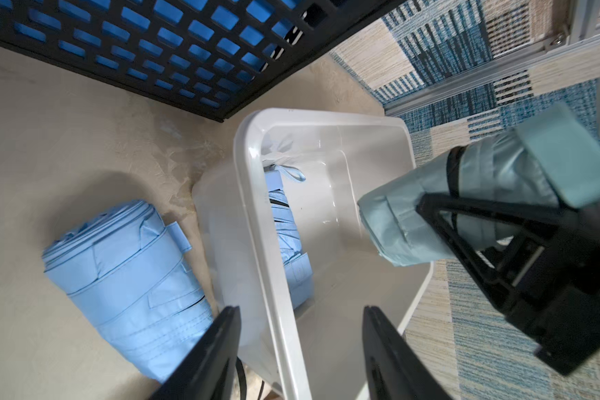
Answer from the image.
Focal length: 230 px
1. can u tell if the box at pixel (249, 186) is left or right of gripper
That's left.
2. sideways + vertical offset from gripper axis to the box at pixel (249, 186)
Aligning the claw with the box at pixel (249, 186) in the gripper's own frame takes 3 centimetres left and 3 centimetres up.
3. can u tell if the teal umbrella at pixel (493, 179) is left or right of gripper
That's right.
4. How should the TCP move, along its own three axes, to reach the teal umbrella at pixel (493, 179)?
You'd move 13 centimetres right, 2 centimetres up and 8 centimetres forward.
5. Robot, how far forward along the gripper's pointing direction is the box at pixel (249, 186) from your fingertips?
About 5 centimetres.
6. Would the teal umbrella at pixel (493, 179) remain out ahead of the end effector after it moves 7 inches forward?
no
